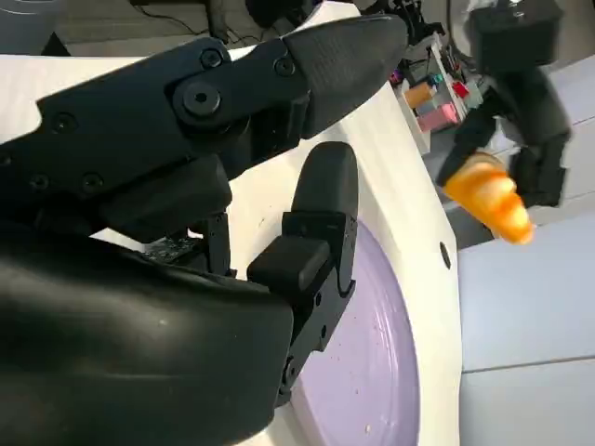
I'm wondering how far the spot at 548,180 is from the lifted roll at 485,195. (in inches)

2.3 in

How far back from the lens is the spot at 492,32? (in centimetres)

Estimated at 26.4 cm.

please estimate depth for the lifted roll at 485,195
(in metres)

Approximately 0.325 m.

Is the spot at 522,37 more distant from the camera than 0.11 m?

Yes.

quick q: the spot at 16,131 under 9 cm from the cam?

No.

